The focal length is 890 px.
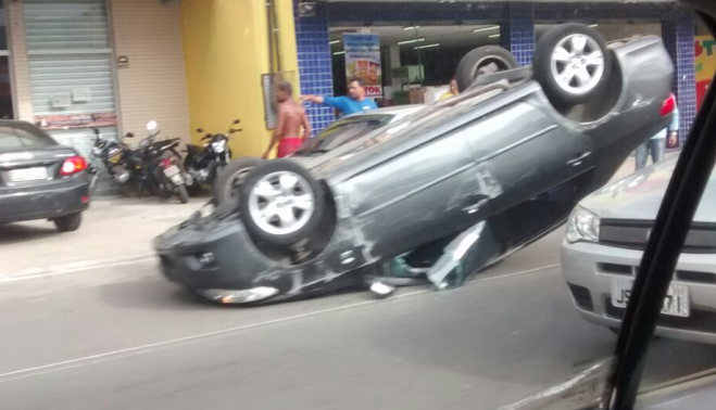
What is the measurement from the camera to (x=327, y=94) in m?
14.0

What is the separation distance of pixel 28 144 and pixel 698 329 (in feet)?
27.1

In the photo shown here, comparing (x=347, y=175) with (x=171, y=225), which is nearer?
(x=347, y=175)

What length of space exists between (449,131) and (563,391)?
414 centimetres

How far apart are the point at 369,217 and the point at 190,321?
61.8 inches

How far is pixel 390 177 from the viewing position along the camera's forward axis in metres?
6.76

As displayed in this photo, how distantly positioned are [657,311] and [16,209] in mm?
8579

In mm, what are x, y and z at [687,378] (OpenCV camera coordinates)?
(1221, 643, 3312)

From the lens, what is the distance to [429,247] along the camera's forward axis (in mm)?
7406

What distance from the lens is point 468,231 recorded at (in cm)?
718

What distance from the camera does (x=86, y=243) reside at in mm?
10602

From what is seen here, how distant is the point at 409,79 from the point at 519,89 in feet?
33.9

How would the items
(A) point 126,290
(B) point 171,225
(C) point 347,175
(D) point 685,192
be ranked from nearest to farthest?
1. (D) point 685,192
2. (C) point 347,175
3. (A) point 126,290
4. (B) point 171,225

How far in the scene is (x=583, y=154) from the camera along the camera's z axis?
707cm

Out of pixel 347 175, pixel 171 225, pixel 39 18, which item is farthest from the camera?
pixel 39 18

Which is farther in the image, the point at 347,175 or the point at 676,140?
the point at 676,140

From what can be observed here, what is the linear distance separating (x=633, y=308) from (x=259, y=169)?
424 centimetres

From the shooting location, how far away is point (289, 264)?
682cm

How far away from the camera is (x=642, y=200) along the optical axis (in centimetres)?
464

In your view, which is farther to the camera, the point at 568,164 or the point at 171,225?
the point at 171,225

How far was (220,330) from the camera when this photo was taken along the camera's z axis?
253 inches

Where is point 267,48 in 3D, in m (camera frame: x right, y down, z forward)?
(-1.36, -2.37, 13.46)

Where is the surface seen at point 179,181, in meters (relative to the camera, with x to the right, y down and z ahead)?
(-2.66, -0.35, 13.35)
